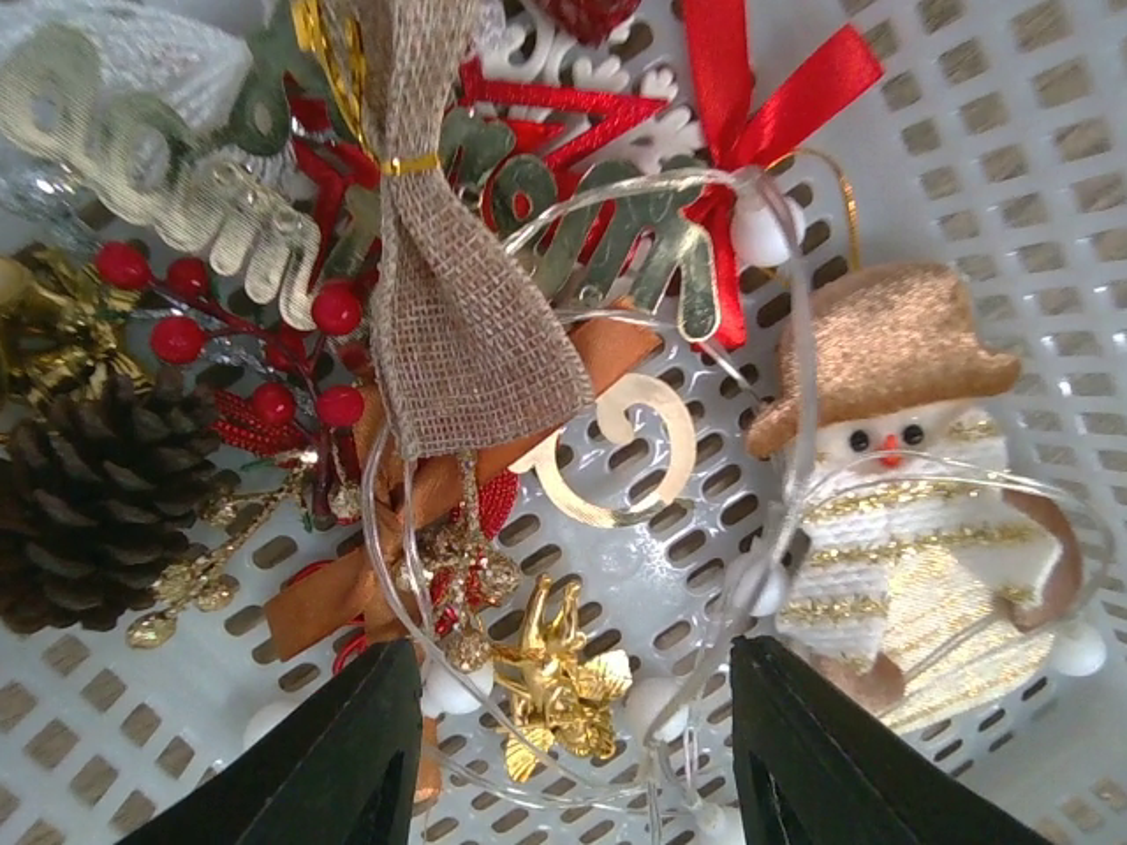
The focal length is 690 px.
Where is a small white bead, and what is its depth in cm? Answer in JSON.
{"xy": [1078, 655], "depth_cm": 18.4}
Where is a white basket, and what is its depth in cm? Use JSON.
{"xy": [983, 157], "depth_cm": 13.4}
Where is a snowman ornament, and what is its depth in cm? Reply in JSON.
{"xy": [934, 581], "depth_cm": 16.5}
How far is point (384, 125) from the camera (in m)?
0.108
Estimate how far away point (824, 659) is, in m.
0.164
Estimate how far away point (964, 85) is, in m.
0.128
